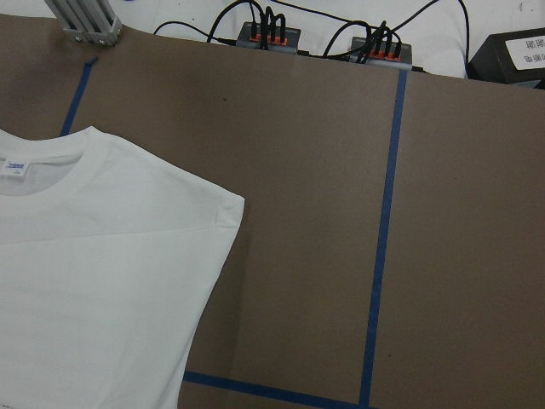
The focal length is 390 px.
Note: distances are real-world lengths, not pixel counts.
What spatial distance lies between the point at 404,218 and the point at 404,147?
8.8 centimetres

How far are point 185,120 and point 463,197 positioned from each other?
344 mm

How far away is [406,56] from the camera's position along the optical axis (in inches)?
23.51

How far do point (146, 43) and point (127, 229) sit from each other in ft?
0.83

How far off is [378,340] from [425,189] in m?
0.18

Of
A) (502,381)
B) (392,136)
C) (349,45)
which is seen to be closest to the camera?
(502,381)

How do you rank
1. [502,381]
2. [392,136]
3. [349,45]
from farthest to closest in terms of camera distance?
1. [349,45]
2. [392,136]
3. [502,381]

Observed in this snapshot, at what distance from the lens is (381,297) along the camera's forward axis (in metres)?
0.42

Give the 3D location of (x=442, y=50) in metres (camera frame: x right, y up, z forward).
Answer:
(0.270, 0.244, 0.630)

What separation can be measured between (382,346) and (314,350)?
71 mm

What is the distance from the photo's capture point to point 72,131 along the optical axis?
1.603 ft

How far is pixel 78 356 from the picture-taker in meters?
0.41

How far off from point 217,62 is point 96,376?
15.39 inches

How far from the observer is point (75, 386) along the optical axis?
40.0 cm

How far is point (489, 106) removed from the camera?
1.592 feet

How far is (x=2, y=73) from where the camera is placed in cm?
51.2

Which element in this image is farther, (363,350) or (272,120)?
(272,120)

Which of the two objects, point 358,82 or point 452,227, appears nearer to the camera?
point 452,227

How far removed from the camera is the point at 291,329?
0.42 m

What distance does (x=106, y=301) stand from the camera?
42.5cm

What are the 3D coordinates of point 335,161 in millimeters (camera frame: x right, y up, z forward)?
(73, 50, 470)

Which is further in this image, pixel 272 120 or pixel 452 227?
pixel 272 120

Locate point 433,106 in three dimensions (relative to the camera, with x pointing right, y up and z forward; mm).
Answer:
(198, 119, 487)
